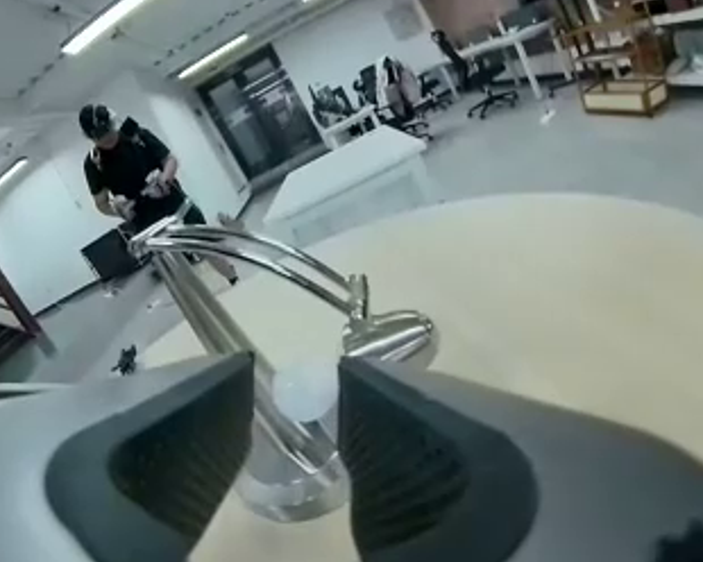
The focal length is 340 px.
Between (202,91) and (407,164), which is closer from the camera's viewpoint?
(407,164)

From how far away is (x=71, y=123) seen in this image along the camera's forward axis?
10.598 ft

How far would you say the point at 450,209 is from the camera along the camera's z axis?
24.58 inches

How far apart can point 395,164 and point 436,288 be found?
700mm

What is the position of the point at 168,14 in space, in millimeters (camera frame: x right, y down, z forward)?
(-2048, -2965, 2731)

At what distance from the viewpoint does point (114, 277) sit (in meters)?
4.240

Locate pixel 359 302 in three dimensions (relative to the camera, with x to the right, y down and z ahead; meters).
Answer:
(0.005, 0.014, 0.228)

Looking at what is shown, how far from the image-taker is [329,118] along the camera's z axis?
11.506 feet

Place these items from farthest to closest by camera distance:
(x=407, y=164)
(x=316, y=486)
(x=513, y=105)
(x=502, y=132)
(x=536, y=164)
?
(x=513, y=105), (x=502, y=132), (x=536, y=164), (x=407, y=164), (x=316, y=486)

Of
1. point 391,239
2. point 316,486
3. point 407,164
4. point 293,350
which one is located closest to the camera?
point 316,486

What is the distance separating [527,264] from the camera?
1.344 feet

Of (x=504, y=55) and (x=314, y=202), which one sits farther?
(x=504, y=55)

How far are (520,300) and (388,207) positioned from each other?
0.818 m

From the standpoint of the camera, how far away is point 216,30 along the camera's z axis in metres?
3.681

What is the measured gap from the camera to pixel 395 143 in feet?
4.007

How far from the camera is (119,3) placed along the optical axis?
1.546 m

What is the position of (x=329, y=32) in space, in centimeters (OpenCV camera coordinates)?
(-21.8, -359.2, 411.6)

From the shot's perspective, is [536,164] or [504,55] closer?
[536,164]

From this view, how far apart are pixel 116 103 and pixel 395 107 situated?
11.928 ft

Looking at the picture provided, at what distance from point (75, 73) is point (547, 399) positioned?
4.636 m

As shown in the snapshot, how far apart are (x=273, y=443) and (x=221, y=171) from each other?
5139 mm

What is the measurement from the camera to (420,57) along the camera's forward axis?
14.868 ft

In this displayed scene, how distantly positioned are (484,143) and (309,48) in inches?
118.55
